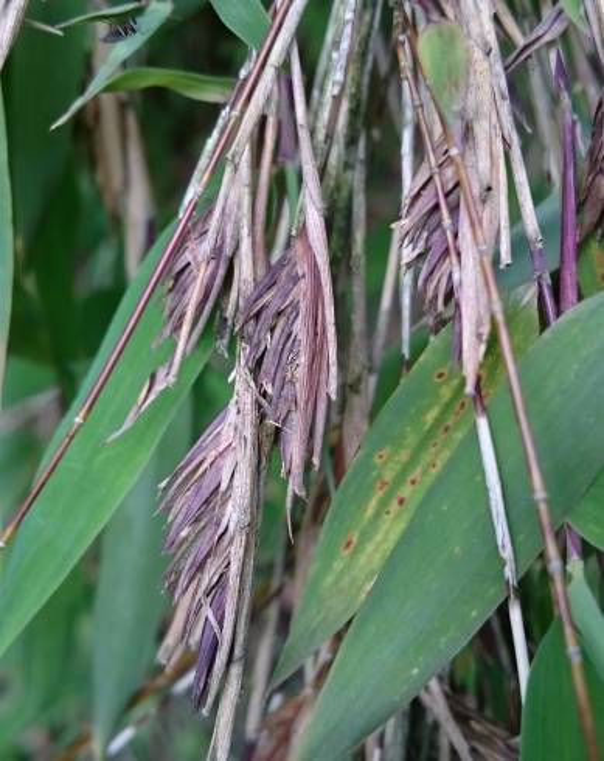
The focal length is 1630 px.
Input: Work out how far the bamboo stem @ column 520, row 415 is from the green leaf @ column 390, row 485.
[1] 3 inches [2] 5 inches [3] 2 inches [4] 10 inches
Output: 1
